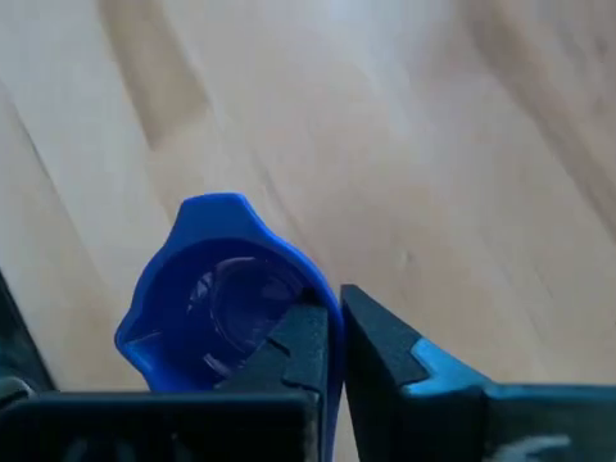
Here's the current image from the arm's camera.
### What distance separates point 152,191 from the camera?
roughly 16.0 cm

### Figure out whether point 433,205 or point 63,114 is nearer the camera.
point 433,205

### Quick one: depth of point 1,250?
roughly 18.5 cm

### Roughly how far is point 73,208 from point 63,114 in the actual scene?
roughly 3.9 cm

### How far is point 152,191 located from point 1,250?
roughly 8.8 cm

### What's the range from the camera to point 73,208?
roughly 17.2 cm

### For this image, is the camera closer to point 429,137 or not, when compared with point 93,265? Yes or no?
yes

